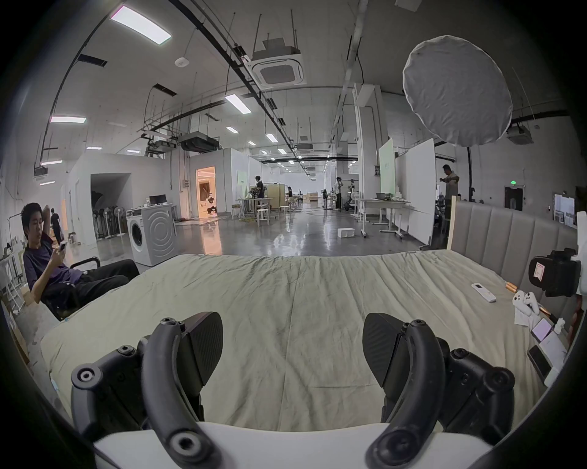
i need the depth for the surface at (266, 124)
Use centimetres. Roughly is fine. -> Somewhere near 635 centimetres.
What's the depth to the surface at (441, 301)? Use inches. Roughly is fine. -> 18 inches.
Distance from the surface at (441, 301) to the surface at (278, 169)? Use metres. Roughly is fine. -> 7.67 metres or so.
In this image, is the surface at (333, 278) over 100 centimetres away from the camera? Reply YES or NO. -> NO
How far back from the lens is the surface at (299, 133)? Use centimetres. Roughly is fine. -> I'd estimate 746 centimetres.
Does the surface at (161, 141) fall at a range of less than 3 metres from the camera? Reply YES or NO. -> NO
